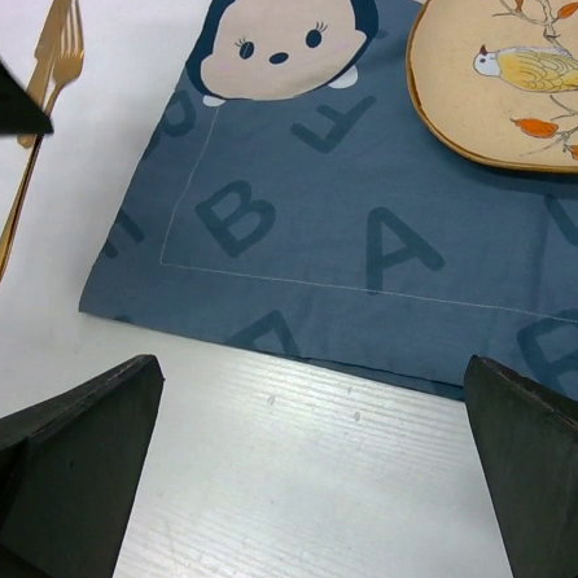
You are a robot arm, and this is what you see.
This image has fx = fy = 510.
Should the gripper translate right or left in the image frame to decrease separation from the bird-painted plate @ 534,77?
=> Right
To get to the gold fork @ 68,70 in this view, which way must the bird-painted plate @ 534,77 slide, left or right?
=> Left
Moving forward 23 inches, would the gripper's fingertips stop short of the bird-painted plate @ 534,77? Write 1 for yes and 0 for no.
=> 0
